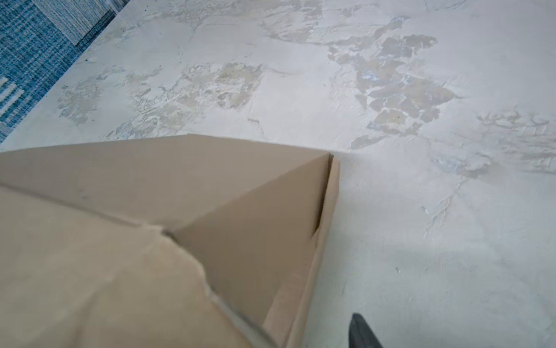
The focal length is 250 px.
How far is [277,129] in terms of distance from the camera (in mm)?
293

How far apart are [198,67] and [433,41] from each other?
1.057 feet

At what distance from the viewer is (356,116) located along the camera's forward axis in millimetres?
269

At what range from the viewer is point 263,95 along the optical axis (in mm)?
330

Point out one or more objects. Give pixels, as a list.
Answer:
- box wall [313,262]

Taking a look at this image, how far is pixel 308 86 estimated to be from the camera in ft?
1.030

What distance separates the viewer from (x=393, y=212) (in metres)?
0.206

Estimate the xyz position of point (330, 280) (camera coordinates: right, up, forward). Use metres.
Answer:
(0.042, -0.080, 0.195)

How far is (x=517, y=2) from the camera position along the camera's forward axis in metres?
0.284

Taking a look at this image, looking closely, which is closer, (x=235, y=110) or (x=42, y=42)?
(x=235, y=110)

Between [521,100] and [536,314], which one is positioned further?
[521,100]

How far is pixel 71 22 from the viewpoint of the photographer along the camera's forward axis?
2.001 feet

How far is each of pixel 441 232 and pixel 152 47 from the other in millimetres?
522

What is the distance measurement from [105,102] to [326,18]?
0.363m

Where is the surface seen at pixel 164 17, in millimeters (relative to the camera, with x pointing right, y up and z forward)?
(-218, 285, 529)

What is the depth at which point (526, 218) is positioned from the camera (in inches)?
6.85

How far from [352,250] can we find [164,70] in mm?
391

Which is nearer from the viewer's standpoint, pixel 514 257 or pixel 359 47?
pixel 514 257
